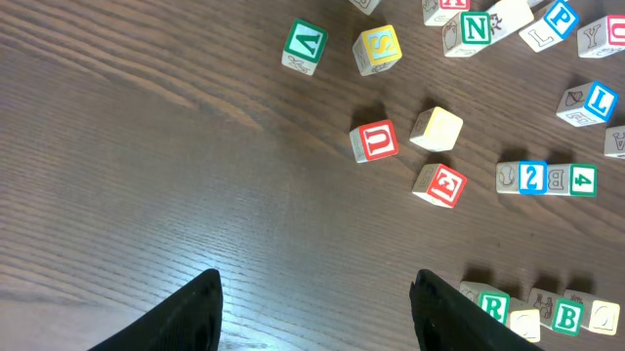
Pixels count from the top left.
Operator: How far should the jaws open to grab the yellow-faced cube located at (x=437, y=128)?
Robot: 1.5 in
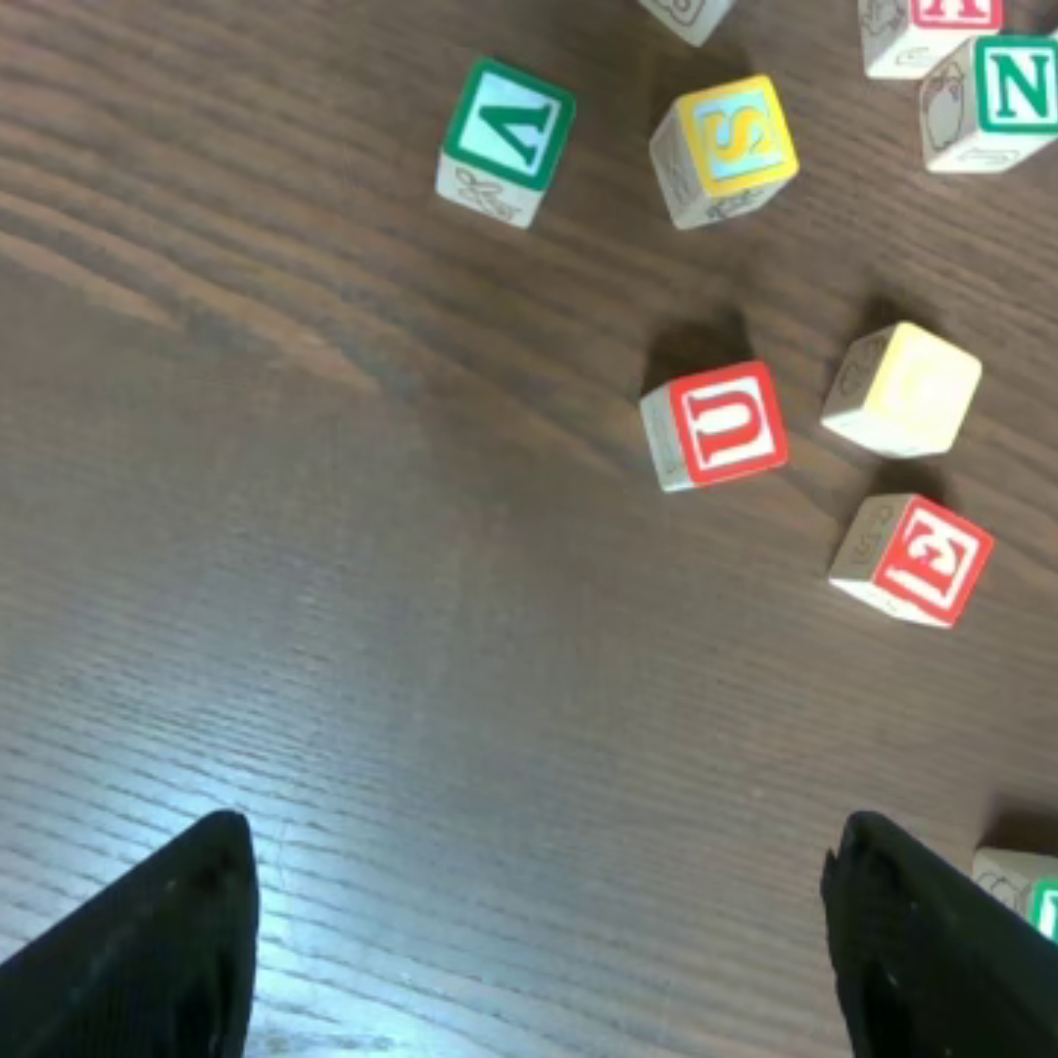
Operator: How far should the jaws open to grab the yellow block located at (x=736, y=121)?
Robot: 1.2 in
